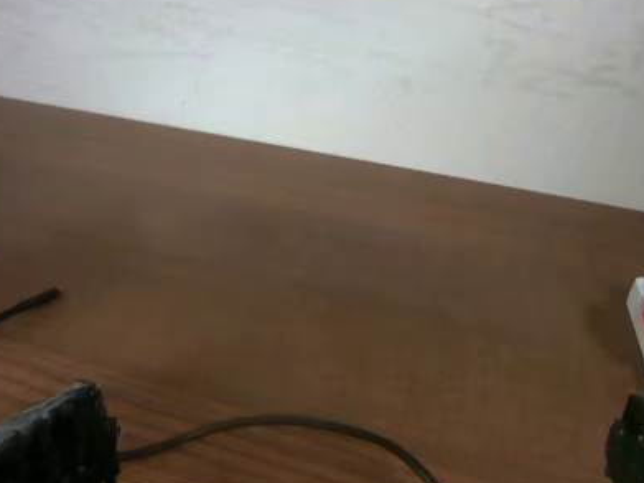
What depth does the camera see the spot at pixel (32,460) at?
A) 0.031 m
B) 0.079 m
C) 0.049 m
B) 0.079 m
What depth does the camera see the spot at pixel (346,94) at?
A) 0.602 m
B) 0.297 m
A) 0.602 m
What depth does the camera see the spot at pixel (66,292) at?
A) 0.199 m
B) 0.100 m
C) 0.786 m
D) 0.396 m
D) 0.396 m
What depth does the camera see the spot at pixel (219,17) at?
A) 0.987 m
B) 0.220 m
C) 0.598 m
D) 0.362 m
C) 0.598 m
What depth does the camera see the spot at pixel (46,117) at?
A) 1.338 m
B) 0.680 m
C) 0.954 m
B) 0.680 m
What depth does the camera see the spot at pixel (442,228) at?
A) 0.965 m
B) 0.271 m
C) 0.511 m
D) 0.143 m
C) 0.511 m
